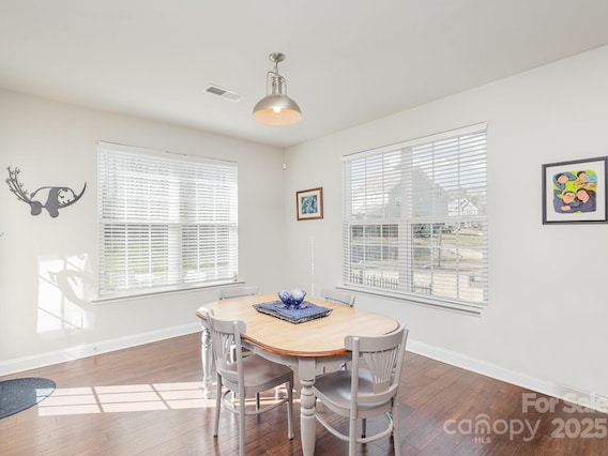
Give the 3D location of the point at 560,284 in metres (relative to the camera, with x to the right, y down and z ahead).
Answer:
(2.06, 0.45, 2.77)

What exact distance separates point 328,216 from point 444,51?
250 centimetres

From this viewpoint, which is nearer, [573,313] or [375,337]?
[375,337]

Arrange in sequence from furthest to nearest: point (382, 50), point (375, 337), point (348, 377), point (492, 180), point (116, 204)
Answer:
point (116, 204) → point (492, 180) → point (382, 50) → point (348, 377) → point (375, 337)

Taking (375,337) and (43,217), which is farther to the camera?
(43,217)

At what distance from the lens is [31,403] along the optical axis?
2.52 m

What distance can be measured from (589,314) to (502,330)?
647 millimetres

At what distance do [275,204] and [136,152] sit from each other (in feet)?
7.02

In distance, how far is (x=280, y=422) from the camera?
2376 millimetres

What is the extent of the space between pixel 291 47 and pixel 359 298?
2.97 metres

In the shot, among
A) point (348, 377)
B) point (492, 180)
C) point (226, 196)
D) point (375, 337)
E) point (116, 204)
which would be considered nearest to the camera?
point (375, 337)

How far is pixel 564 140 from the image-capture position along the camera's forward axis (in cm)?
274

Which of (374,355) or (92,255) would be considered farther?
(92,255)

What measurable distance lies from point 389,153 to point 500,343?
2248 mm

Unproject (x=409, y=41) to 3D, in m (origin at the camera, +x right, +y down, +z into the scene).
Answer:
(0.75, -1.33, 2.41)

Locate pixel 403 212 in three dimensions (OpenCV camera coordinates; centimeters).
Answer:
(112, -18, 384)

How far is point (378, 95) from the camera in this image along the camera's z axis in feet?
11.0

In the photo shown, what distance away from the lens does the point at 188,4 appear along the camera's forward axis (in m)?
1.97

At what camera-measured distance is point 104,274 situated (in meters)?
3.64

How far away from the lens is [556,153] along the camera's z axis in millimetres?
2786

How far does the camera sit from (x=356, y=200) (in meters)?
4.34

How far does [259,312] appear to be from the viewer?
8.46ft

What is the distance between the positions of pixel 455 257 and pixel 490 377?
1.12 meters
